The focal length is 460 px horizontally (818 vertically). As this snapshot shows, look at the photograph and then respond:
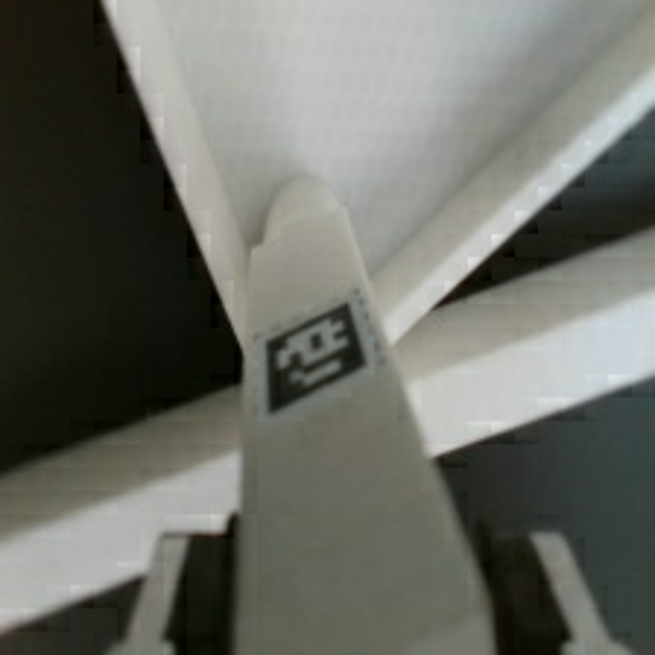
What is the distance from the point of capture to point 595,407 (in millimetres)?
215

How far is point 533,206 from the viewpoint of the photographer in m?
0.176

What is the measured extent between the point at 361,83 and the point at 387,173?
0.022 metres

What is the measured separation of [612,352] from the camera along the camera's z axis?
175 millimetres

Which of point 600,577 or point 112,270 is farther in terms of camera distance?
point 600,577

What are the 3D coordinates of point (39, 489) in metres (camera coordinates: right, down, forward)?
(-0.111, 0.036, 0.176)

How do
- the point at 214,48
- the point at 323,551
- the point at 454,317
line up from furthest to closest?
the point at 454,317, the point at 214,48, the point at 323,551

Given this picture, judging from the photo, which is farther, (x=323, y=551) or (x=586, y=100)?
(x=586, y=100)

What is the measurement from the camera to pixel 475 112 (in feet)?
0.577

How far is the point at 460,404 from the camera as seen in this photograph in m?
0.174

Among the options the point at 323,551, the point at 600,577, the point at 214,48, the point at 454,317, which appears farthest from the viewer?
the point at 600,577

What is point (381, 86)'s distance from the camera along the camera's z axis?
0.559 ft

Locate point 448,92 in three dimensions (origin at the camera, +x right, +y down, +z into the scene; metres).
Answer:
(0.044, -0.049, 0.173)

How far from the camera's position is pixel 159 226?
17.8cm

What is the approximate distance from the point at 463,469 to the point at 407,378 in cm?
6.3

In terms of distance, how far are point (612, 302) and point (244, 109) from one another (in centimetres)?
14.3

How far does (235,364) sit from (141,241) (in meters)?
0.045

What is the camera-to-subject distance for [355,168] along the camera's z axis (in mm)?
176

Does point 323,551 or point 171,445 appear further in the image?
point 171,445

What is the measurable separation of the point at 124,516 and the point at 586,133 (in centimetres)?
19.4

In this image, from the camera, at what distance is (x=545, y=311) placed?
0.177 meters

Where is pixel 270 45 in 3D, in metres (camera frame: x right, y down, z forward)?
(-0.022, -0.055, 0.164)

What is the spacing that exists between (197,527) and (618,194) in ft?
0.607
